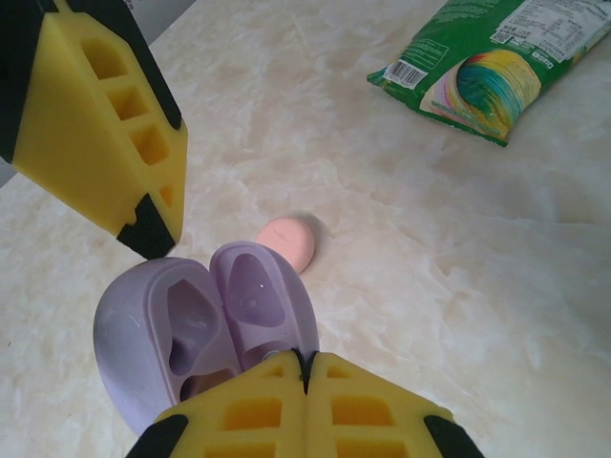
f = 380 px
If someone slid the lilac charging case @ (181, 334) over to the snack bag @ (496, 57), would it travel up or down in the frame?
=> up
Should the lilac charging case @ (181, 334) be moved right or left so that it lands in the horizontal middle of the photo?
=> right
The snack bag @ (496, 57) stays put while the lilac charging case @ (181, 334) is moved to it. Is that move closer to the camera or farther from the camera?
=> farther
Which side is the snack bag @ (496, 57) on compared to the lilac charging case @ (181, 334) in the image, right or left?
=> right
